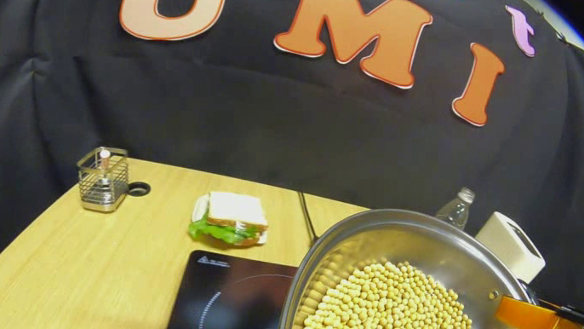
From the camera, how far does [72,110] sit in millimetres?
624

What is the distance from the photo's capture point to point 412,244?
0.231m

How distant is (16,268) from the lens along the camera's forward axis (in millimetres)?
217

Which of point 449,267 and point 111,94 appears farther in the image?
point 111,94

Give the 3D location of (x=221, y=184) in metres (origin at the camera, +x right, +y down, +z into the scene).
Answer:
(-0.171, 0.054, 0.650)

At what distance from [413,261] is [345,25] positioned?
621 millimetres

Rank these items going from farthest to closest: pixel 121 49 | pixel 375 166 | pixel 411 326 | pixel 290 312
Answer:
pixel 375 166
pixel 121 49
pixel 411 326
pixel 290 312

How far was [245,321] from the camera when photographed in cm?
25.3

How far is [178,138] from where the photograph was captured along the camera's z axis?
2.342 ft

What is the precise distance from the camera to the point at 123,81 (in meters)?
0.622

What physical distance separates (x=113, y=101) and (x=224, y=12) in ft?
1.372

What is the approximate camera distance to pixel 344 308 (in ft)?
0.582

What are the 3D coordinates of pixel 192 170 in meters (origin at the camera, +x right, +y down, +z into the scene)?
(-0.259, 0.012, 0.684)

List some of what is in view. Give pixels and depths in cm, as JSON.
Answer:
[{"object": "induction cooktop", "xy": [234, 298], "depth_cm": 28.1}]

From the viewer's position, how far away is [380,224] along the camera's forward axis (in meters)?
0.212

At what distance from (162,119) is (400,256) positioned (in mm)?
688

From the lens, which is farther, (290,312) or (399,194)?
(399,194)

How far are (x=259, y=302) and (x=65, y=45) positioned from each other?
89.3 cm
